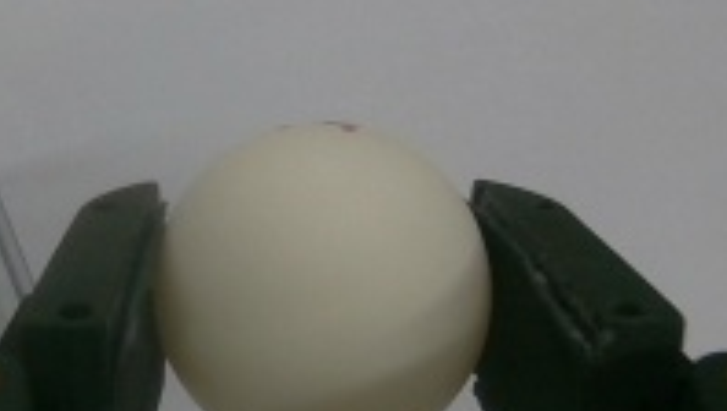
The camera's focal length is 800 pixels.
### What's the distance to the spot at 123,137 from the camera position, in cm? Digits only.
22.2

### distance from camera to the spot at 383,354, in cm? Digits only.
7.1

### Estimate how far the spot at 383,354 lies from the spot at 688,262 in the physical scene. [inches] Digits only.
8.7

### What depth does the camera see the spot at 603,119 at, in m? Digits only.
0.294

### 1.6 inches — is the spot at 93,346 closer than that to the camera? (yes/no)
no

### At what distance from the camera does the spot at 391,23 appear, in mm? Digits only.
287

